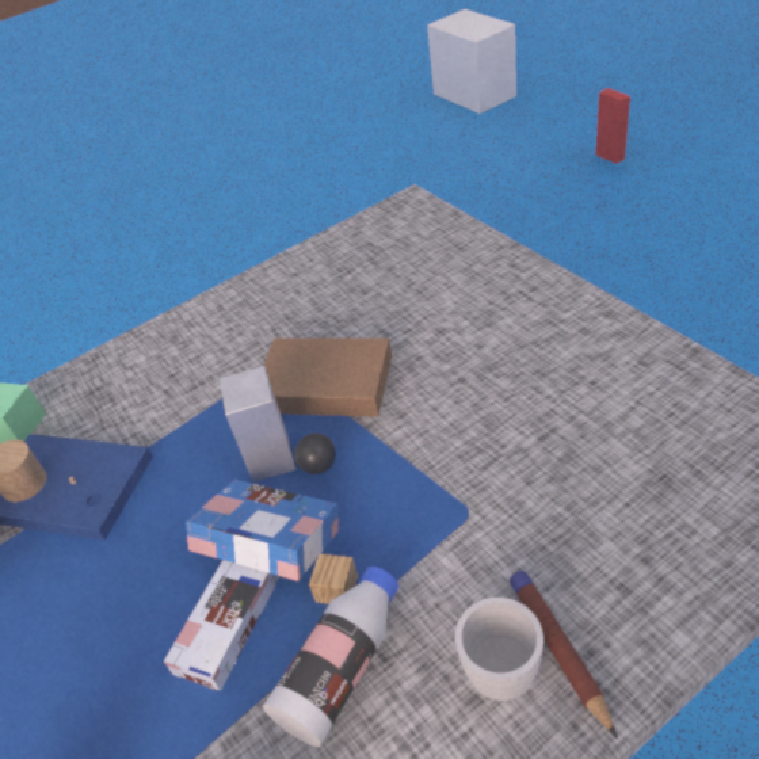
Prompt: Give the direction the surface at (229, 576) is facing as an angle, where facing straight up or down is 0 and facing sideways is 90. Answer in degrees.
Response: 0°

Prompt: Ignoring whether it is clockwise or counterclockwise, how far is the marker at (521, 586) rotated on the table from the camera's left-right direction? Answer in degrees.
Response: 69°

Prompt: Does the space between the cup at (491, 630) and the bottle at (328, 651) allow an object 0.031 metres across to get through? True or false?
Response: True

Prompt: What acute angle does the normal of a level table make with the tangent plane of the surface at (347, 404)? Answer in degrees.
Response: 2°

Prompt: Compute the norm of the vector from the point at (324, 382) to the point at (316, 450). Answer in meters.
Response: 0.100 metres

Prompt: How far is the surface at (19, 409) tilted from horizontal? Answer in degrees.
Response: 89°

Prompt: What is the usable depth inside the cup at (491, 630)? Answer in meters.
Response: 0.043 metres

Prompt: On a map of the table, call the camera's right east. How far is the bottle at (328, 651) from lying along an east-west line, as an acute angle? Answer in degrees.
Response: 60°

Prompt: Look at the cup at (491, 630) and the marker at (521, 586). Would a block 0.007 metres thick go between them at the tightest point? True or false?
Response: True

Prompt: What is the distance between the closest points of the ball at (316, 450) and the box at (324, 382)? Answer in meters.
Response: 0.048 metres

